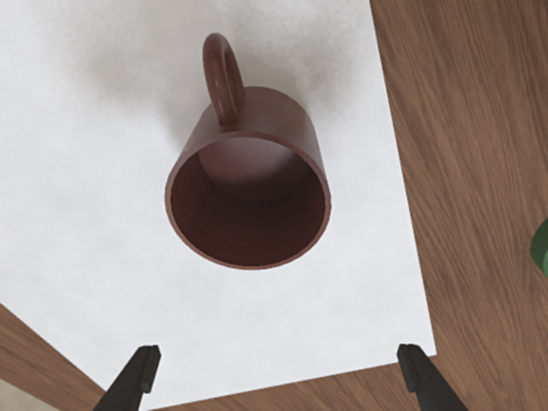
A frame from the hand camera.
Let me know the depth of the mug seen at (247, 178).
approx. 248mm
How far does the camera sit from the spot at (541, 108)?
approx. 222mm
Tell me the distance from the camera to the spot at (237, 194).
approx. 255mm
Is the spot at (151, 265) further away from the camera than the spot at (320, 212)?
yes
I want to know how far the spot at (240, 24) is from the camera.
approx. 197mm
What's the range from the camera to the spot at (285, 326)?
approx. 346mm
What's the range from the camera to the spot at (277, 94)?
approx. 210mm
